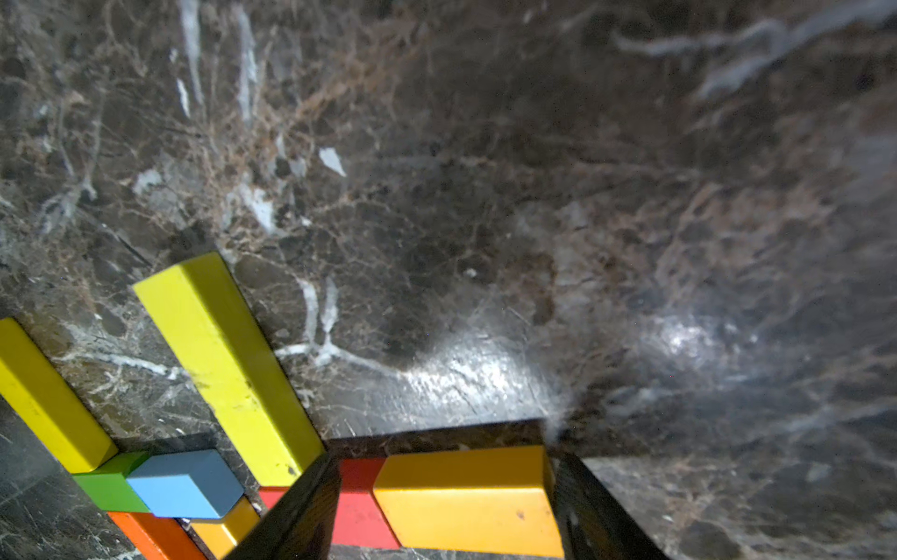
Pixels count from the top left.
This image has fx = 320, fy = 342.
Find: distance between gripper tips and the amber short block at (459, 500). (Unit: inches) 0.5 inches
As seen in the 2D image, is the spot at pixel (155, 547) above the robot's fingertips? No
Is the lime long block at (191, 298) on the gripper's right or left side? Left
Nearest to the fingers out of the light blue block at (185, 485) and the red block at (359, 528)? The red block
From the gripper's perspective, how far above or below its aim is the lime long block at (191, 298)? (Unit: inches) 1.6 inches up
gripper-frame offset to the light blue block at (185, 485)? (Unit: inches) 5.0 inches left, 2.4 inches down, 1.3 inches forward
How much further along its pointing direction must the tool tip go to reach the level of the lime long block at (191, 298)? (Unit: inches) 0.9 inches
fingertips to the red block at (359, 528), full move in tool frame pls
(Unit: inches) 1.3 inches left, 1.7 inches down, 0.2 inches forward
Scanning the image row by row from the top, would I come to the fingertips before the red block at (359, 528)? Yes
